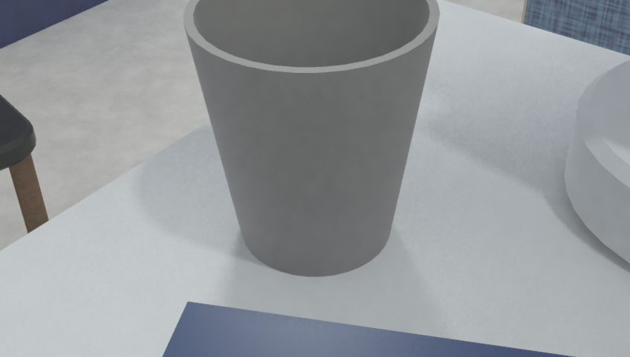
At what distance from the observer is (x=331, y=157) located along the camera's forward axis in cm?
24.5

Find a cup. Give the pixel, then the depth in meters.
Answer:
(313,123), 0.236 meters

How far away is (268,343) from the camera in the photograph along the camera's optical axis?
7.81 inches

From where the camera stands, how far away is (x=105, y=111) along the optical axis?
6.091 ft

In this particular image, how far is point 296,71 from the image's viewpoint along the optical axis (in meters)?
0.224

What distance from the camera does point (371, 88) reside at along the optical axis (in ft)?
0.760

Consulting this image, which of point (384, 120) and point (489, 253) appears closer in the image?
point (384, 120)

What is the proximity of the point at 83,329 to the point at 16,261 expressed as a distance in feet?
0.145

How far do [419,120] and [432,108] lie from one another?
1.2 cm

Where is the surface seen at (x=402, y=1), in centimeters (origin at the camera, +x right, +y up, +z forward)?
(2.8, 5.7, 27.2)

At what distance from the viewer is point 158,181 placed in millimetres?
327

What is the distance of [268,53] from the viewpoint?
29.3 cm

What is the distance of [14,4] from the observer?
6.826 feet

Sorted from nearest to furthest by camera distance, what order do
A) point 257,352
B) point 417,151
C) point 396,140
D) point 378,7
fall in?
point 257,352 → point 396,140 → point 378,7 → point 417,151

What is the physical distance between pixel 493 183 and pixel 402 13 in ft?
0.277

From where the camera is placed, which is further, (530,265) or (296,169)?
(530,265)

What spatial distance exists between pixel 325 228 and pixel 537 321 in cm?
7.3

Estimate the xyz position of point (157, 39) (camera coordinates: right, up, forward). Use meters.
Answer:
(-0.398, 0.351, 2.128)
